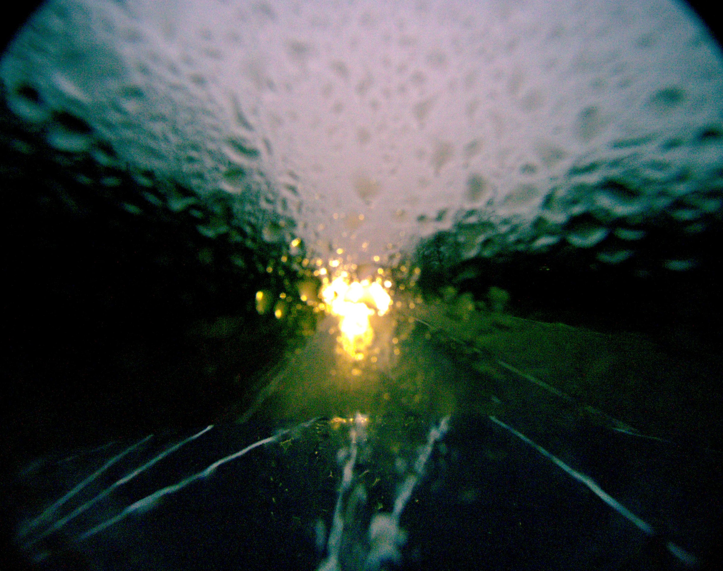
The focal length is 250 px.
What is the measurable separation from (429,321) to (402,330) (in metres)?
2.61

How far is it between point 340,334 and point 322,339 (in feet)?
2.60

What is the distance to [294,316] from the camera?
16.3 meters

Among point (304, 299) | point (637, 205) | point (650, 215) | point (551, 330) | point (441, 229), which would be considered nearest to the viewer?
point (551, 330)

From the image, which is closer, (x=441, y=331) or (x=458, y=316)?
(x=441, y=331)

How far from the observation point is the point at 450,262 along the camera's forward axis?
4081 cm

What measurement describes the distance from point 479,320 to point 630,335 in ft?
14.8

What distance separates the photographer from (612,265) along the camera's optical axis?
12.1m

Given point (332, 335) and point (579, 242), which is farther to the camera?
point (579, 242)

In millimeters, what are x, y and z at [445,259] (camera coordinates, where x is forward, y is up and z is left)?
(49444, 5505, -16061)

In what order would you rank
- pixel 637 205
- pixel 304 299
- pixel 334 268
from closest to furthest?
pixel 334 268 < pixel 637 205 < pixel 304 299

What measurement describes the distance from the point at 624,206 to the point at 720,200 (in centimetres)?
1271

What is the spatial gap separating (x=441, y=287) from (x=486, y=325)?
2515 cm

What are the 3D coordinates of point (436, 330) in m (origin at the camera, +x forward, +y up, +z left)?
(8.99, -1.50, -2.62)

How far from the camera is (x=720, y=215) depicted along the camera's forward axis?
28.9ft

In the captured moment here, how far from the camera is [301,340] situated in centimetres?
805

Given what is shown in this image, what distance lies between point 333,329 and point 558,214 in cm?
2804

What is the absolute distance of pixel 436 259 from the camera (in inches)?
1920

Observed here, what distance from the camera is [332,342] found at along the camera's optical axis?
25.1ft

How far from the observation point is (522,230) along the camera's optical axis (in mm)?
31165

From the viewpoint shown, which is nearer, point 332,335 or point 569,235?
point 332,335

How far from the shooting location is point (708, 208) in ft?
31.8

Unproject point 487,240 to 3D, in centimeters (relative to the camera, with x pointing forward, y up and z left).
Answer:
(3578, 677, -1753)
